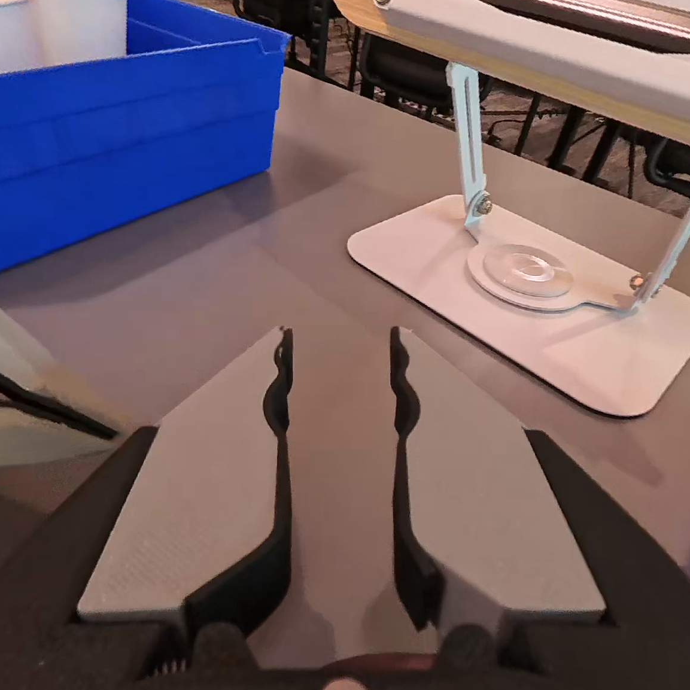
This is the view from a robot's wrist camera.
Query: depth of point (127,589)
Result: roughly 6.2 centimeters
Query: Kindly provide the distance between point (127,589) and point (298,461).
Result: roughly 15.6 centimeters
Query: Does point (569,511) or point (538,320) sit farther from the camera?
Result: point (538,320)
